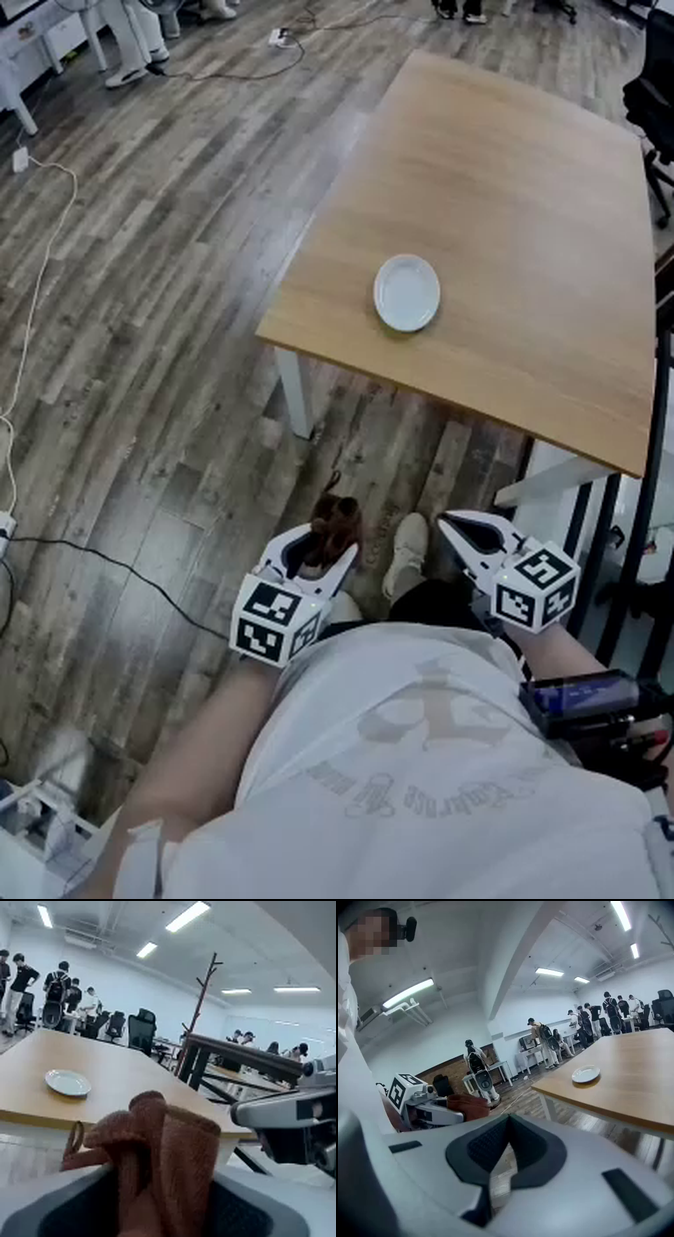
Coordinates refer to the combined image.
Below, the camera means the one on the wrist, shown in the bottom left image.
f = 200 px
I'm wondering how far the point at <170, 908> is from the cloth at pixel <157, 1181>. Answer: 4.08 m
Estimate the distance from the camera to the cloth at pixel <157, 1181>. Answer: 0.08 m
depth from camera for the point at <318, 1047> Answer: 3.84 m
The point at <318, 1037>: more than 9 m from the lens or not? Answer yes or no. Answer: No
What is the distance between the camera and the point at <119, 901>? Answer: 2.99 m
